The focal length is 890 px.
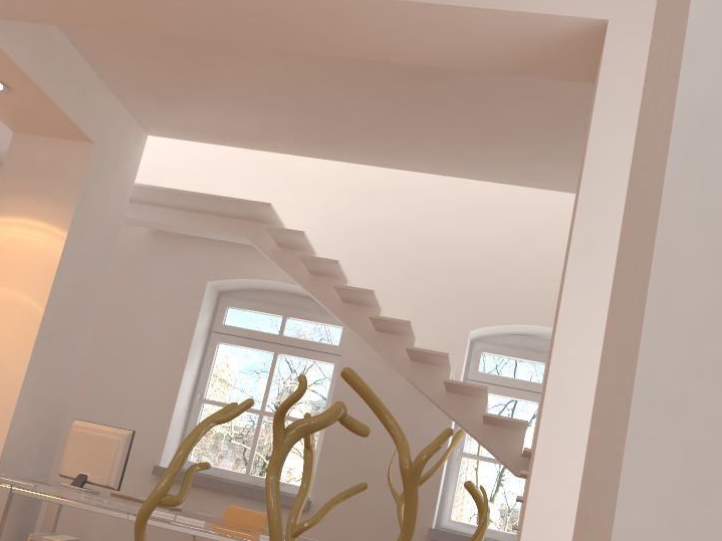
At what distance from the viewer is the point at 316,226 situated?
25.3ft

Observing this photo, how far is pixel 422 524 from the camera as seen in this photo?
6.84 m

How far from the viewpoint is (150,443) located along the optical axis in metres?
7.34

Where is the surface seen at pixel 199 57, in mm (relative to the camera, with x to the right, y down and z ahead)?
(-977, -1283, 5397)

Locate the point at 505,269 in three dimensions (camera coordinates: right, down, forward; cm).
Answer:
(118, -1, 735)

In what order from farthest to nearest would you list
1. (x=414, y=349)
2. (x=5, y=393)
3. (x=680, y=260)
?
1. (x=414, y=349)
2. (x=5, y=393)
3. (x=680, y=260)

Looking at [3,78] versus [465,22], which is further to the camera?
[3,78]

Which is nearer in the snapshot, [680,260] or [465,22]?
[680,260]

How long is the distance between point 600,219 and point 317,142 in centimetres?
327

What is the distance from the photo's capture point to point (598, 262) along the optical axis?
3228 millimetres

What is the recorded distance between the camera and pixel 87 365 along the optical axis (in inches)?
300

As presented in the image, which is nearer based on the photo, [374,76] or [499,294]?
[374,76]

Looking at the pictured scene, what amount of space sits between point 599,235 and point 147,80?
11.9ft

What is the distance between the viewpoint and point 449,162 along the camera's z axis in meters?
6.11

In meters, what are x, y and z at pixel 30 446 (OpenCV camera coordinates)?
(-2.20, 1.17, 5.80)

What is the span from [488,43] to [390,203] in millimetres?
3859

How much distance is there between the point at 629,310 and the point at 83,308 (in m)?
5.84

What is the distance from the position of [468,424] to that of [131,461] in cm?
289

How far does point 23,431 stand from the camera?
5.68 m

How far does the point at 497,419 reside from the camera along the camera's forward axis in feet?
19.5

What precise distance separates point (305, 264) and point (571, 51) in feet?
10.6

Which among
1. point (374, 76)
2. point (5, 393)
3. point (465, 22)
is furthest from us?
point (5, 393)

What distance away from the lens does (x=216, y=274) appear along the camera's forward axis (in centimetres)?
770
